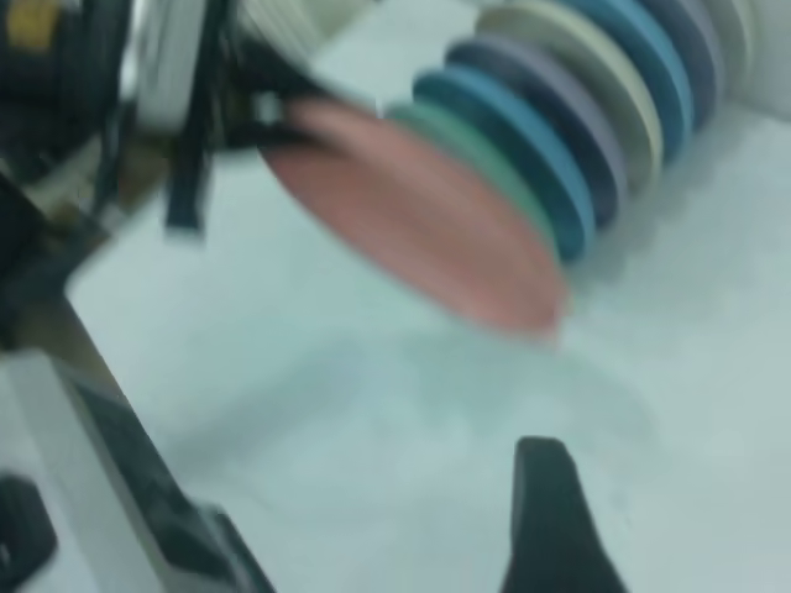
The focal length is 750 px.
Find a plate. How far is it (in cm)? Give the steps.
Location: (523, 67)
Opposite edges: (481, 36), (624, 193)
Size in pixels = sqrt((624 - 481)^2 + (193 - 36)^2) = 212 px
Physical size ≈ 14.9 cm
Depth = focal length * physical size / size in pixels = 750 * 14.9 / 212 = 52.7 cm
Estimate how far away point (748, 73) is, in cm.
59.9
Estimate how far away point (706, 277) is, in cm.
58.7
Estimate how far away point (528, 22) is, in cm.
53.2
